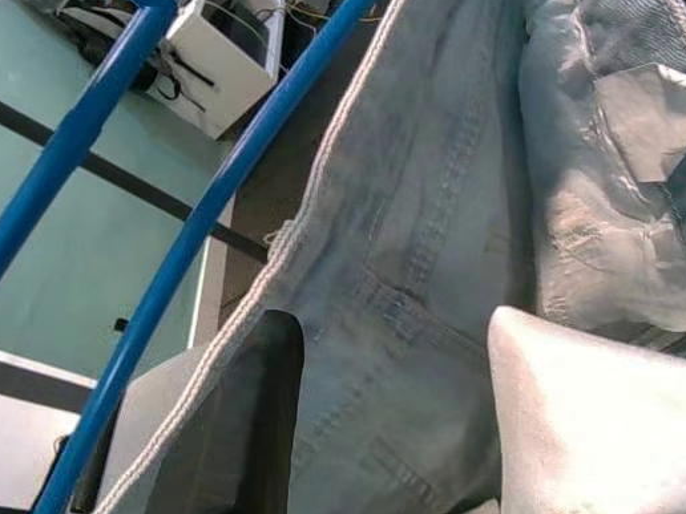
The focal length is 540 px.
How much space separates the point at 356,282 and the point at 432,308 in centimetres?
3.3

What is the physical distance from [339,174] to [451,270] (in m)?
0.06

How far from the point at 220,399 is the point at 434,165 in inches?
3.72

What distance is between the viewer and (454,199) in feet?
0.51

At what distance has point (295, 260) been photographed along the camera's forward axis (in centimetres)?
11.4

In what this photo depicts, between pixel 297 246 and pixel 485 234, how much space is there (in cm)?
7.8

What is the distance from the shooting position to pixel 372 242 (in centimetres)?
13.9

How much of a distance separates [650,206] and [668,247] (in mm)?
13

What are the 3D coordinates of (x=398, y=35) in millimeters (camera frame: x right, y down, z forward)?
(12, -48, 115)

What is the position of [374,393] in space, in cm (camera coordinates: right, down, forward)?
(0.9, 4.0, 15.6)

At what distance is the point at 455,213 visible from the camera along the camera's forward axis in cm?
15.7

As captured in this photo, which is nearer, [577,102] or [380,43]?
[380,43]

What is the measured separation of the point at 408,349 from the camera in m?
0.16

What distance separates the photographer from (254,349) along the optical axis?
3.30 inches

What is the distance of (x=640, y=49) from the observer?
0.13 metres

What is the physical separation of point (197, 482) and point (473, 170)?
12.1 centimetres

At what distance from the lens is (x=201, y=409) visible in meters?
0.08

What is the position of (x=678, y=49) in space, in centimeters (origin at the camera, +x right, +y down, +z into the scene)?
(7.8, -4.8, 12.2)

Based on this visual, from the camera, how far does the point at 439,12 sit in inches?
5.08
